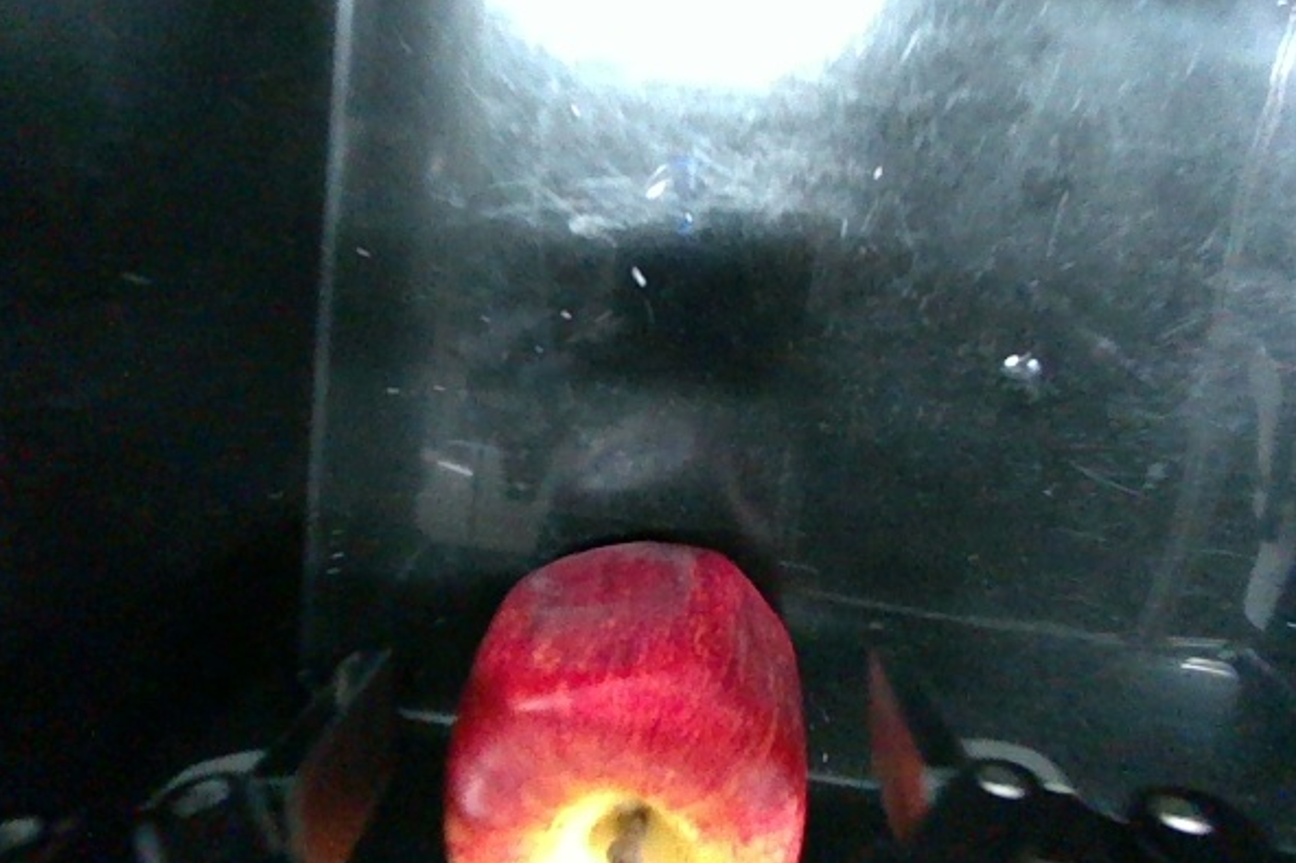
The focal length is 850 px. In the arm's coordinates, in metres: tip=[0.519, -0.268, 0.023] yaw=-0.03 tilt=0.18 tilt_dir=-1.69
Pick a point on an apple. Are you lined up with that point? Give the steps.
Apple: at (627, 715)
Where the gripper would land: (636, 672)
Error right in the picture ≈ 0.001 m
Error up in the picture ≈ 0.010 m (measured parallel to the ground, though from here the point appears below the landing spot)
Picture right, in the arm's axes = (cos(yaw), sin(yaw)) = (cos(-0.03), sin(-0.03)) = (1.000, -0.030)
Picture up, in the arm's axes = (-sin(yaw), cos(yaw)) = (0.030, 1.000)
Move = error right × picture right + error up × picture up = 0.001 × (1.000, -0.030) + 0.010 × (0.030, 1.000) = (0.001, 0.010) m
New position = tip + move = (0.519, -0.268) + (0.001, 0.010) = (0.520, -0.258) m
Distance to move = √(0.001² + 0.010²) = 0.010 m
Lined up (within 0.02 m)? 0.010 < 0.02, so yes
